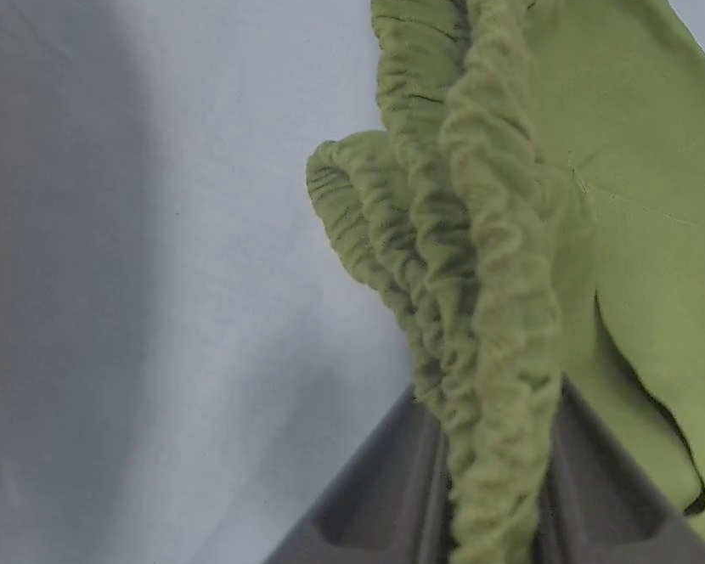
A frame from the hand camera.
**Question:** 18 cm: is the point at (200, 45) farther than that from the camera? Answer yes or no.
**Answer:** No

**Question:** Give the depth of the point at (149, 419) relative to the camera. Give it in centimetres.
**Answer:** From where the picture was taken, the point at (149, 419) is about 12.6 cm away.

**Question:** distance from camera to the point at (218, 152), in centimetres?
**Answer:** The point at (218, 152) appears at a camera distance of 13.5 cm.

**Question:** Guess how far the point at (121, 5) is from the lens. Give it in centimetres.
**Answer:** Measured from the camera, the point at (121, 5) is 12.7 cm away.

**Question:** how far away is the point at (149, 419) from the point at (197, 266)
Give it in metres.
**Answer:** Measured point to point, the point at (197, 266) and the point at (149, 419) are 0.045 m apart.

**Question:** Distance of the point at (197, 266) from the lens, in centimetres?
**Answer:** The camera is separated from the point at (197, 266) by 13.2 cm.

